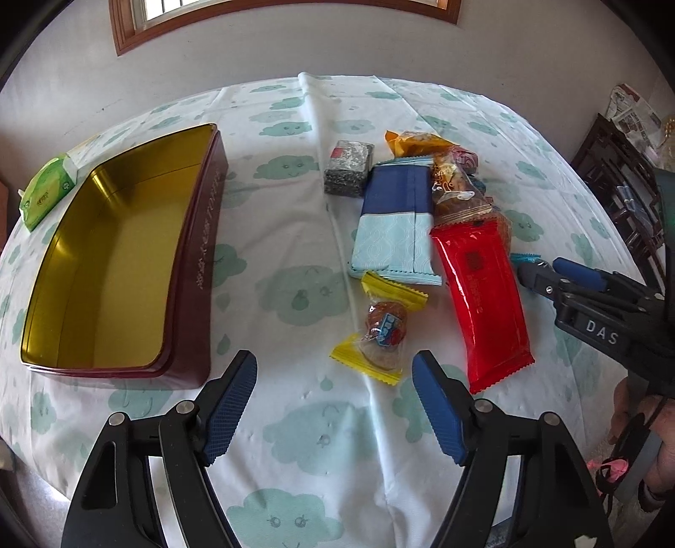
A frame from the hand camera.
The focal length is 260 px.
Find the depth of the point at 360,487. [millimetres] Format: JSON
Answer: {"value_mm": 111}
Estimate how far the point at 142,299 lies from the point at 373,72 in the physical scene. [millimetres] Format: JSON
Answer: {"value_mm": 1258}
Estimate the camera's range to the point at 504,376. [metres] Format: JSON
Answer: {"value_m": 0.14}
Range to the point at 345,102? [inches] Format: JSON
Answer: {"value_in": 13}
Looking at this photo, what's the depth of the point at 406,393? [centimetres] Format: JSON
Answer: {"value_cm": 14}
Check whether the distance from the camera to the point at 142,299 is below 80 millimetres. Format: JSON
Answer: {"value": false}
